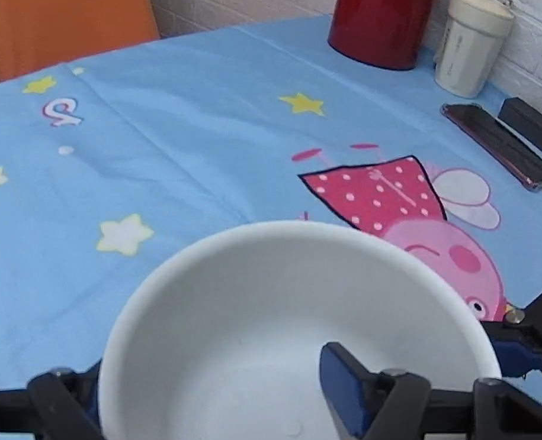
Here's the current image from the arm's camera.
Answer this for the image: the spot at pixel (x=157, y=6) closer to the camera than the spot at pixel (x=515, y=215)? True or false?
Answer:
False.
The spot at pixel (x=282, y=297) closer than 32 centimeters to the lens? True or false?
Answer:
True.
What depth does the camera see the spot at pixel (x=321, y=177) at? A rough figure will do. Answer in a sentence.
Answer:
Measured from the camera, the spot at pixel (x=321, y=177) is 36 centimeters away.
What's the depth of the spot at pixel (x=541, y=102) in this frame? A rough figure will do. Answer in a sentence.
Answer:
The camera is separated from the spot at pixel (x=541, y=102) by 52 centimeters.
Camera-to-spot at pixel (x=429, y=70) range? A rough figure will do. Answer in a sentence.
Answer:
The spot at pixel (x=429, y=70) appears at a camera distance of 61 centimeters.
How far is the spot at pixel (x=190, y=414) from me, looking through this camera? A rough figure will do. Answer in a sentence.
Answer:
The distance from the camera to the spot at pixel (x=190, y=414) is 13 centimeters.
